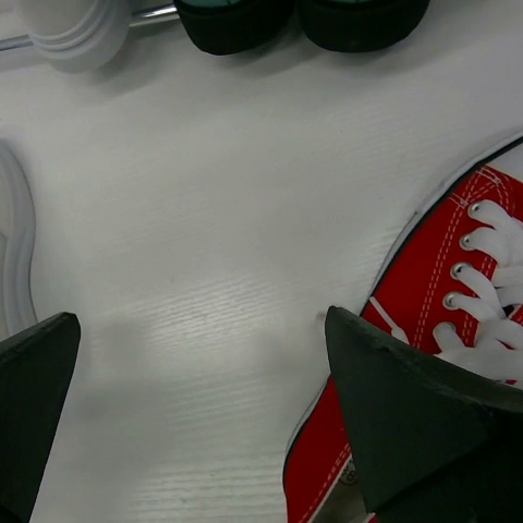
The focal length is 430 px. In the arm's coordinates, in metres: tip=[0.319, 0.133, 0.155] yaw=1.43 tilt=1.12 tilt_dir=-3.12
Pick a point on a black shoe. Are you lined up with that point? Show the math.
Black shoe: at (345, 26)
Where the gripper would land, going straight down: (278, 337)
Gap right in the picture ~ 0.058 m
Gap up in the picture ~ 0.159 m
Picture right, in the arm's axes = (cos(yaw), sin(yaw)) = (cos(1.43), sin(1.43)) = (0.140, 0.990)
Picture up, in the arm's axes = (-sin(yaw), cos(yaw)) = (-0.990, 0.140)
Move = gap right * picture right + gap up * picture up = 0.058 * (0.140, 0.990) + 0.159 * (-0.990, 0.140) = (-0.149, 0.080) m
Goal = tip + move = (0.319, 0.133) + (-0.149, 0.080) = (0.170, 0.213) m
Distance to move = sqrt((-0.149)**2 + 0.080**2) = 0.169 m
Lined up (within 0.02 m)? 0.169 >= 0.02, so no
